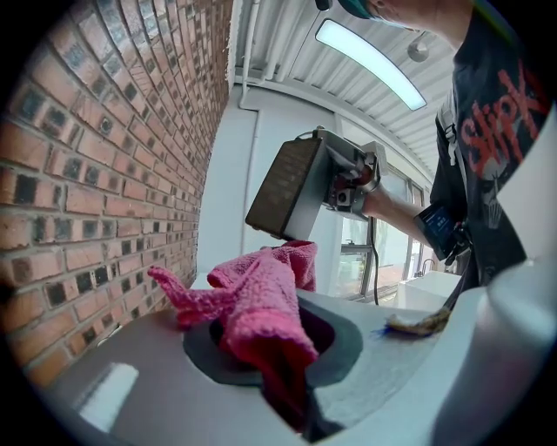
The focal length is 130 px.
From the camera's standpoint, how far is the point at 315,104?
134.4 centimetres

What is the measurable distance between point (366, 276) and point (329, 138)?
240.3 centimetres

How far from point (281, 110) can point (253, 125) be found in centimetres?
40.0

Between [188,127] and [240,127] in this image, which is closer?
[188,127]

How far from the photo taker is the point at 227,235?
1.049 metres

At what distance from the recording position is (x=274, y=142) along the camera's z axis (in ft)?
3.858

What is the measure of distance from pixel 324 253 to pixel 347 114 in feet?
5.965

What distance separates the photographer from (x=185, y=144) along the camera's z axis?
56.8 centimetres

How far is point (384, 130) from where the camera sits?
154.6 centimetres

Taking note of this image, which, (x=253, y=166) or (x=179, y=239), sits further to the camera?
(x=253, y=166)

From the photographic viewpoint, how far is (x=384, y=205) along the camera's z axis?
0.702 ft

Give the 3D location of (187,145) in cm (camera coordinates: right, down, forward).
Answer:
(-52.7, -42.5, 59.1)

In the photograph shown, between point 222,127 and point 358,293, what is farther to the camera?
point 358,293

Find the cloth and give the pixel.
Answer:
(260, 300)

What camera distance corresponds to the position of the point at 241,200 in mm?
1089

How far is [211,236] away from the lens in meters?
1.015

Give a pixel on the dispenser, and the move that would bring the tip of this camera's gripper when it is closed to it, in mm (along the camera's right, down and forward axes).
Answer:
(286,188), offset (-1, -90, 34)

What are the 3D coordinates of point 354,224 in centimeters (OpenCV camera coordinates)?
(111.9, 5.0, 183.9)

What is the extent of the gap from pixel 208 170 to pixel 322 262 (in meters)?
1.389
